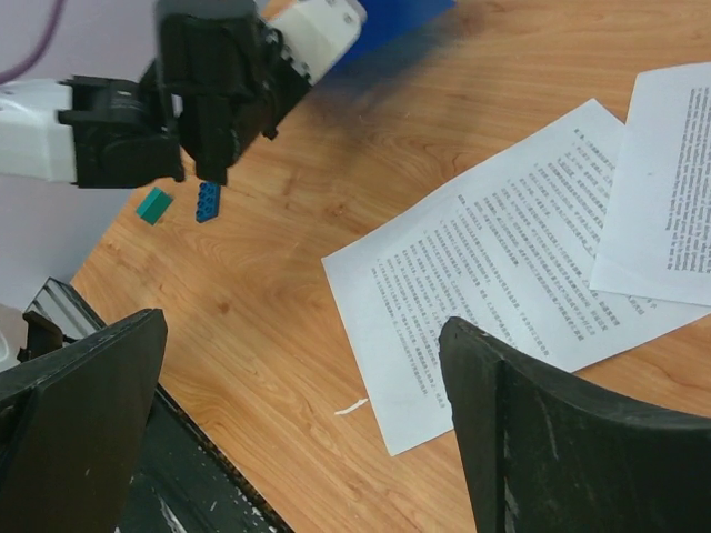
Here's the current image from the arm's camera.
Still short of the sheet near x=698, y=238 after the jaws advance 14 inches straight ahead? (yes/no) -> No
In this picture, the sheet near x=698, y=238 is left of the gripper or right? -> For the sheet near x=698, y=238, it's right.
